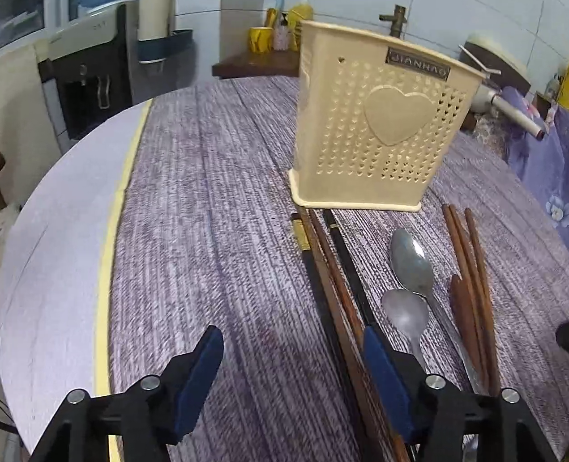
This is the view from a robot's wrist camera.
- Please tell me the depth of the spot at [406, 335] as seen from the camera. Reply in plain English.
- Judging by eye, the spot at [406, 335] is 0.163 m from the camera.
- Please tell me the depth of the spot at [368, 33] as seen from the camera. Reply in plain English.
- Judging by eye, the spot at [368, 33] is 0.134 m from the camera.
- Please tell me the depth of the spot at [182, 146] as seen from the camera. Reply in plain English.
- Judging by eye, the spot at [182, 146] is 0.313 m from the camera.
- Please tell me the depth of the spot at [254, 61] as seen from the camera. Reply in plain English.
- Judging by eye, the spot at [254, 61] is 0.736 m from the camera.
